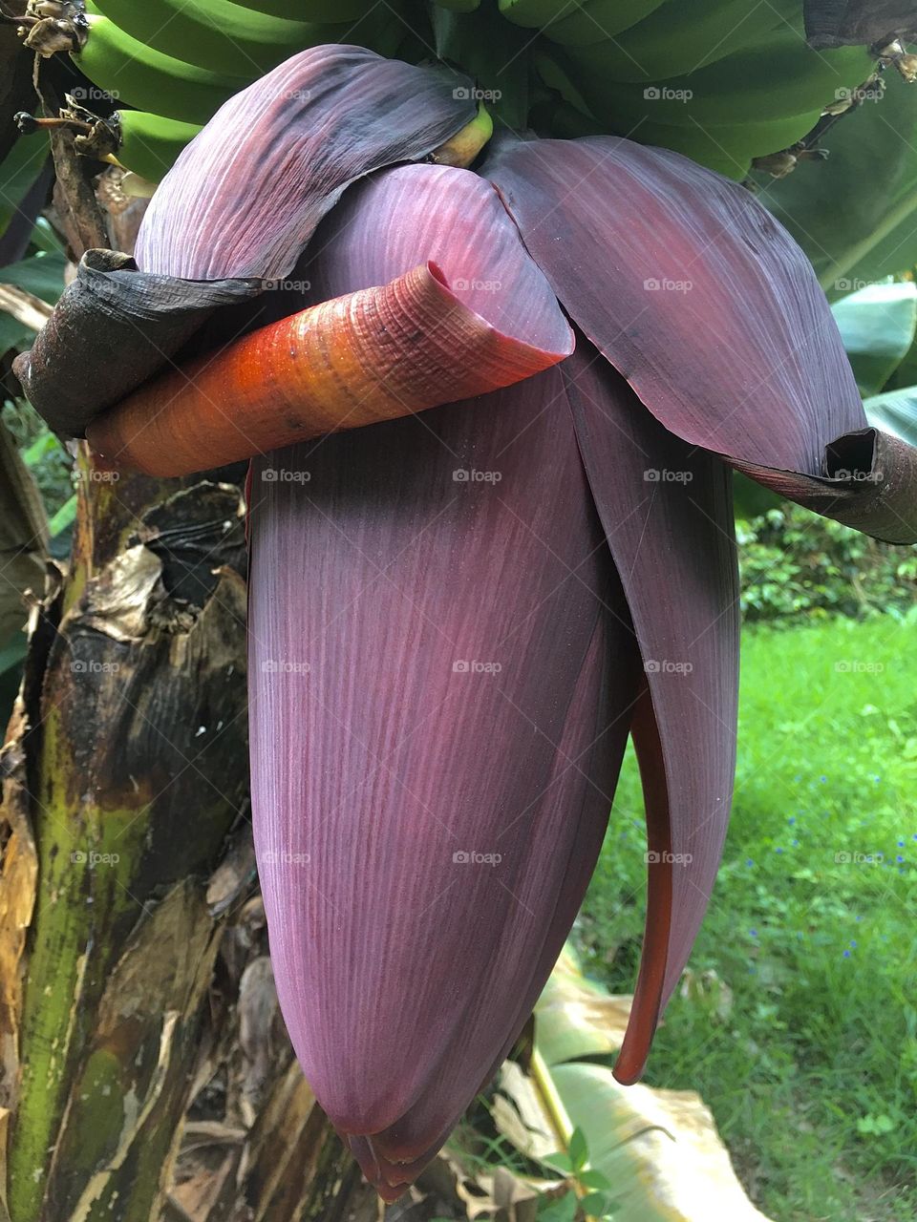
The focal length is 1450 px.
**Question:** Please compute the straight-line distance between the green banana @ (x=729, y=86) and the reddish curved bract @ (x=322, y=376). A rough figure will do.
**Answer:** 0.24 m

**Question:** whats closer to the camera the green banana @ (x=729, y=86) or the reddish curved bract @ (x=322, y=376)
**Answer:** The reddish curved bract is closer to the camera.

